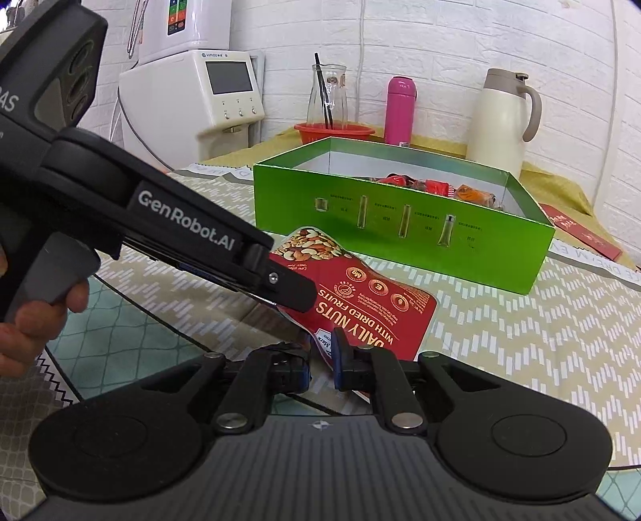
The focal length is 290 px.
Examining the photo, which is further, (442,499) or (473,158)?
(473,158)

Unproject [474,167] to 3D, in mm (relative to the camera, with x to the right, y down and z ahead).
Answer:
(217, -132, 372)

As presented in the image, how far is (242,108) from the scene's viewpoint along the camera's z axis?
715mm

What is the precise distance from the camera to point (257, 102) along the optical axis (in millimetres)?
760

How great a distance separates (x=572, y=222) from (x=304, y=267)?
0.539 m

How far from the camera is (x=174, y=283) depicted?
224mm

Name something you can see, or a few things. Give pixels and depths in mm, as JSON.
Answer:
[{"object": "red nut pouch", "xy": [373, 305], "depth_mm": 186}]

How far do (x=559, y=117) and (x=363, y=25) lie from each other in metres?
0.537

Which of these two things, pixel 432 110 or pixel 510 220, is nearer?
pixel 510 220

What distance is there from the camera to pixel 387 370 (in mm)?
81

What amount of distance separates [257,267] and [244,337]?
0.100 m

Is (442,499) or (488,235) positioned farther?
(488,235)

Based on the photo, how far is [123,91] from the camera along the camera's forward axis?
2.279 feet

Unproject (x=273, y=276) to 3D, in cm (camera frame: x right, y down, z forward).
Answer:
(-2.1, 0.7, 12.9)

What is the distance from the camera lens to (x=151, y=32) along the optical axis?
22.69 inches

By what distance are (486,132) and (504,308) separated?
46.5cm

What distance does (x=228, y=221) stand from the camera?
89mm

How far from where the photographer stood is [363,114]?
708 millimetres
